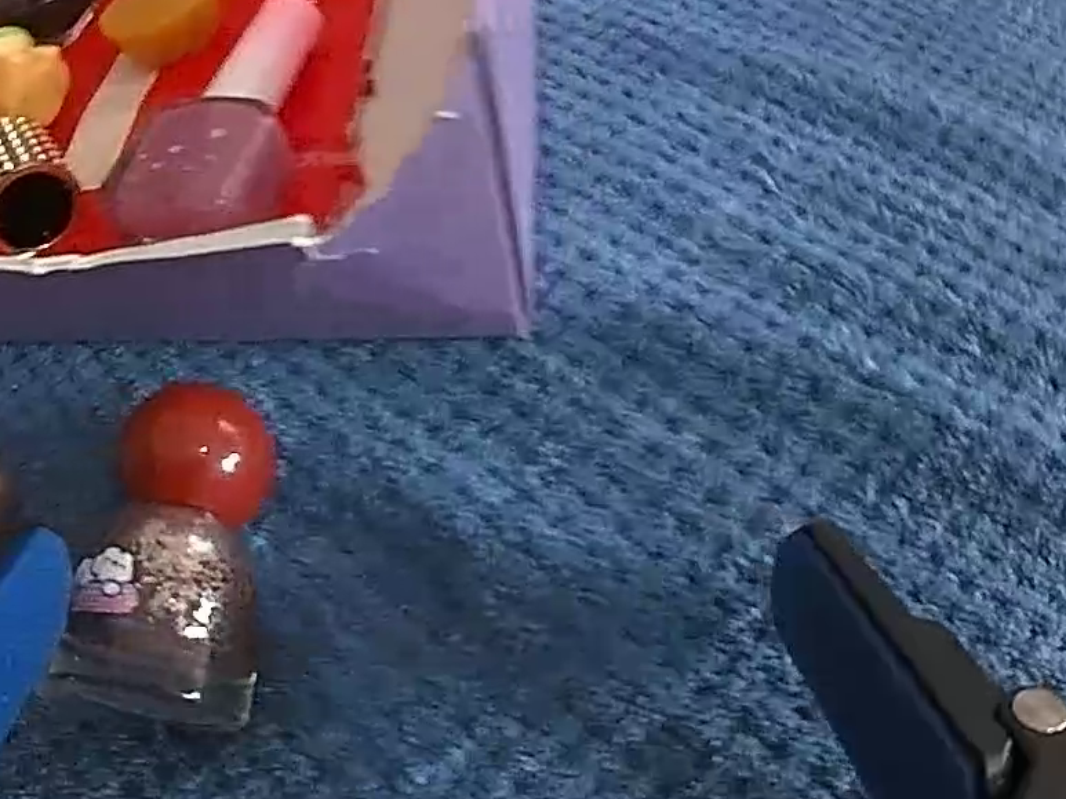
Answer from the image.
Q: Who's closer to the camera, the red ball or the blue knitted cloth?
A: red ball
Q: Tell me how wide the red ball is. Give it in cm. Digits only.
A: 2.5
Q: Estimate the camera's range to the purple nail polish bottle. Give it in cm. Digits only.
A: 16.8
